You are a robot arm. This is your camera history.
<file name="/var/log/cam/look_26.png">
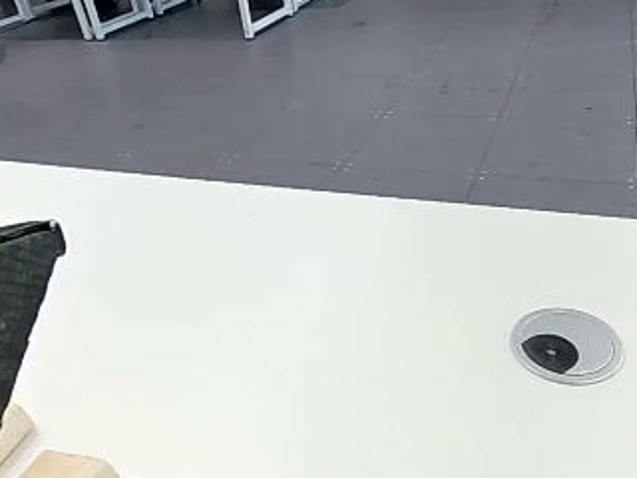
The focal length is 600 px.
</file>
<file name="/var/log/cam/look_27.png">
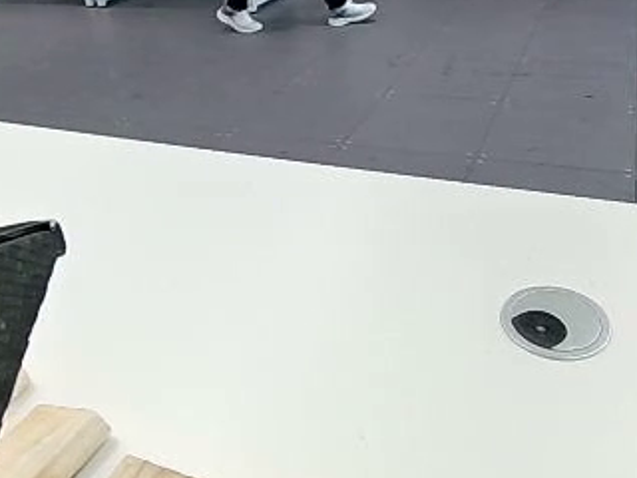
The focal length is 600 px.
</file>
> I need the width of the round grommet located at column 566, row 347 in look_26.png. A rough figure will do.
6 centimetres
